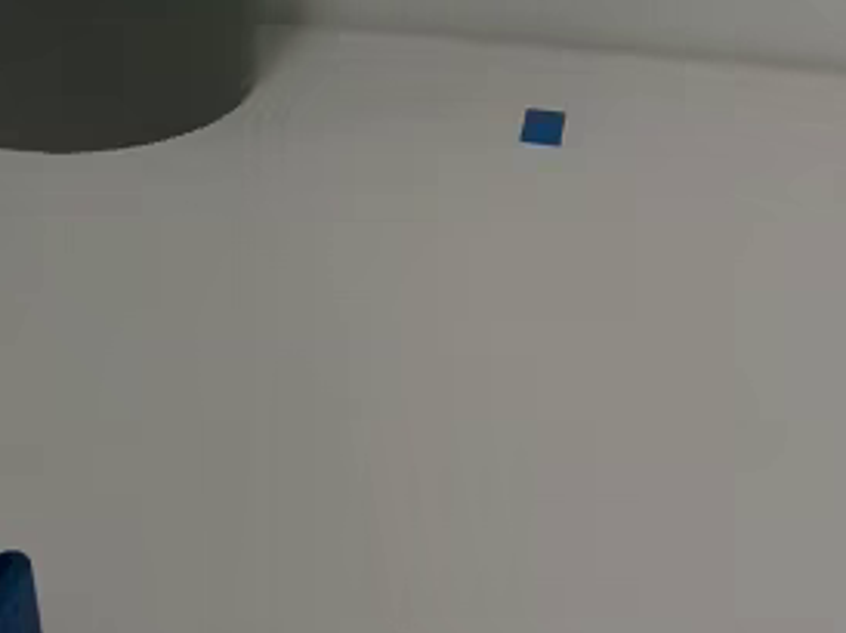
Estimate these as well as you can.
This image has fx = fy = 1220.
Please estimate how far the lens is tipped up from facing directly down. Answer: 57°
